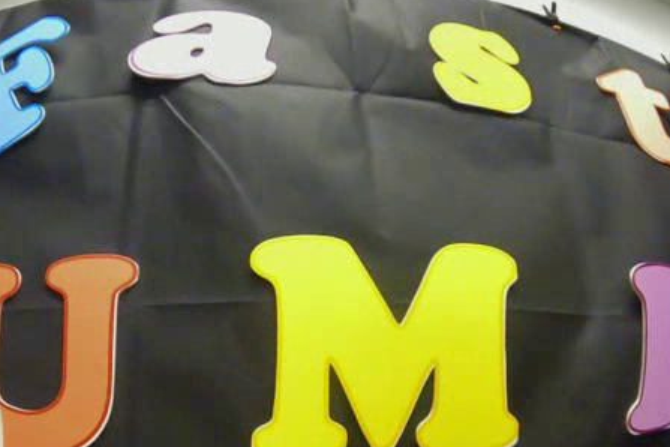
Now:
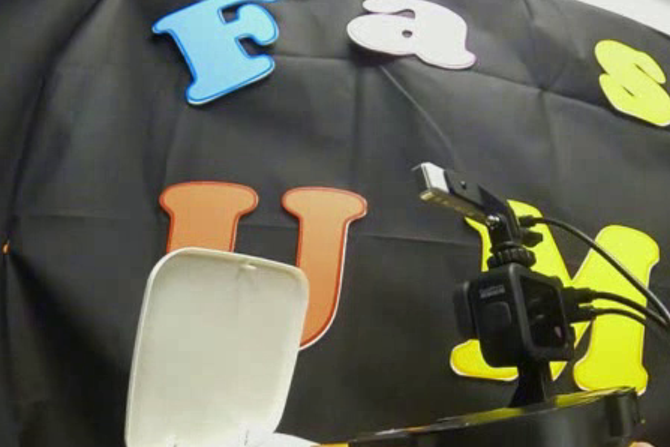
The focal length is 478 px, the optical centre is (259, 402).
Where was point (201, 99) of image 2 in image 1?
out of view
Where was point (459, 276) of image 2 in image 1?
[250, 341]
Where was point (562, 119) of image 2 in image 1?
[383, 123]
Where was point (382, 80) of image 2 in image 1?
[162, 112]
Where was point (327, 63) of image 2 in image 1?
[104, 103]
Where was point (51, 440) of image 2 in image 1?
out of view
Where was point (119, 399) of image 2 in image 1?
out of view
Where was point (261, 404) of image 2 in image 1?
out of view
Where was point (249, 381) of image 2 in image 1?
out of view
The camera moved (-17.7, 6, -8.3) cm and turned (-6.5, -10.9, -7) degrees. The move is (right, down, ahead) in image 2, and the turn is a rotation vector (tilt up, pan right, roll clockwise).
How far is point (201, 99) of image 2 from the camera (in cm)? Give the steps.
Same point in image 1: out of view, so can't triangulate
Depth by eye: about 65.5 cm
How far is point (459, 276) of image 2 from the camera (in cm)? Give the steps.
Same point in image 1: (250, 341)
Lens distortion: too large to triangulate
Depth by eye: about 62.7 cm
